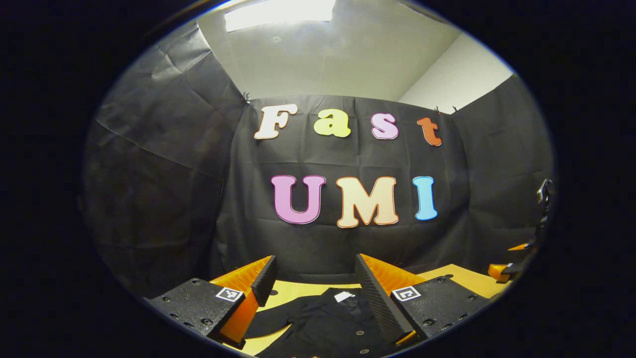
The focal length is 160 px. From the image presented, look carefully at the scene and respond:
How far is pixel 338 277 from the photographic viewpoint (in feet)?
2.247

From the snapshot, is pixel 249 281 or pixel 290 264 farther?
pixel 290 264

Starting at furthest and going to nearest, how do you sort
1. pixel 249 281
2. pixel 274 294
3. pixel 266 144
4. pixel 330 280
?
pixel 266 144 > pixel 330 280 > pixel 274 294 > pixel 249 281

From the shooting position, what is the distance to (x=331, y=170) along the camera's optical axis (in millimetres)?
814

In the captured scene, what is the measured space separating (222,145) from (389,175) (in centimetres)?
96.3

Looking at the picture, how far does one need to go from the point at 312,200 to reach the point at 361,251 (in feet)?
1.312

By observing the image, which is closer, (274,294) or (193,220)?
(274,294)

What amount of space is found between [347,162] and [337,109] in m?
0.445

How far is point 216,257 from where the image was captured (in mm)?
650

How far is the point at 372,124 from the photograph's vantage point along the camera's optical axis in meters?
0.887

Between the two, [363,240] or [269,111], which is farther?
[269,111]

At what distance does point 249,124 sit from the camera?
37.01 inches

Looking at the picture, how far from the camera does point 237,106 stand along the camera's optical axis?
867 mm

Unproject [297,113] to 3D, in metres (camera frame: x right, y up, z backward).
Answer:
(-0.136, 0.510, -0.949)

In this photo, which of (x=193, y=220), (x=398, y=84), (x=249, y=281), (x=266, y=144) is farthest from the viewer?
(x=398, y=84)

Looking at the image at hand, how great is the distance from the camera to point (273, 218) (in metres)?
0.783

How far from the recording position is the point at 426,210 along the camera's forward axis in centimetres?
70.6

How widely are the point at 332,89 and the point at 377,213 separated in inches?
84.26

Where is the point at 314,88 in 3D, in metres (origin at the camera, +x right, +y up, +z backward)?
(-0.055, 1.565, -1.981)

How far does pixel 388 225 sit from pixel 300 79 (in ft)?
7.393

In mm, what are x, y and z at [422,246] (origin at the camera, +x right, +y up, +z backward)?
(606, -430, -687)

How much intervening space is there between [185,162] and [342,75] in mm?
2143

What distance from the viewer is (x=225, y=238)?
0.726 meters
